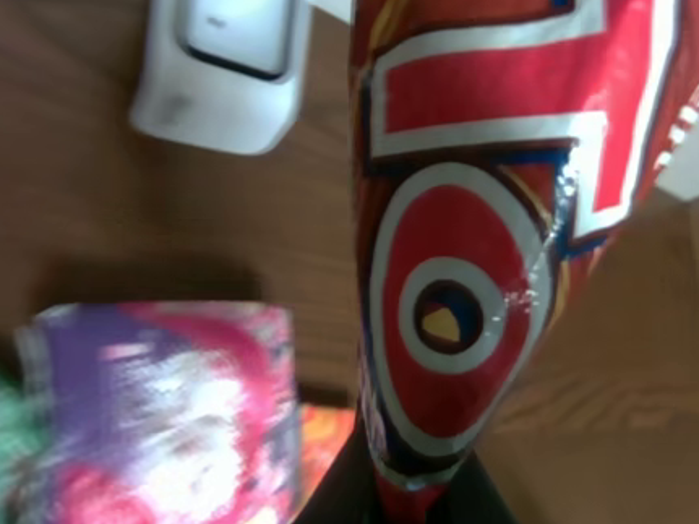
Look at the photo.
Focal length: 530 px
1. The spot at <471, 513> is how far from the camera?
About 6.0 centimeters.
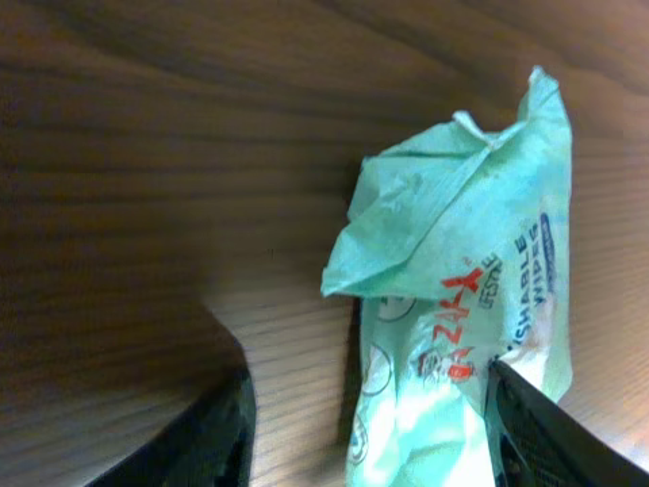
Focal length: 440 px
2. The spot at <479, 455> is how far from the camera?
About 10.0 centimeters.
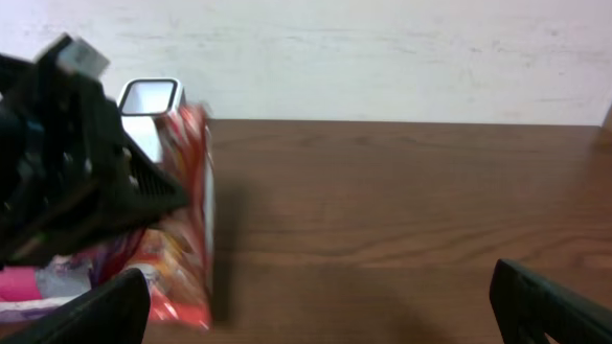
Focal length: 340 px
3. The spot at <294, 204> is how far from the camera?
About 39.2 centimeters.
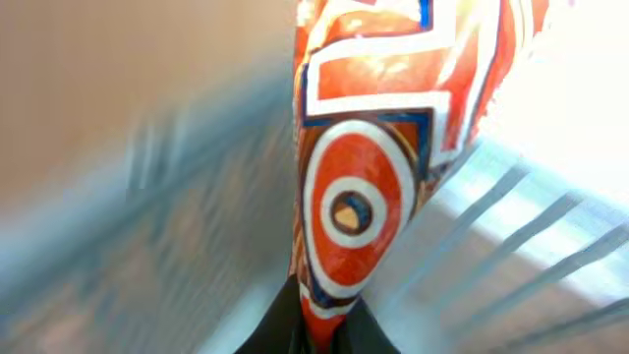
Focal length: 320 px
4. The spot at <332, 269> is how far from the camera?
About 6.5 centimeters.
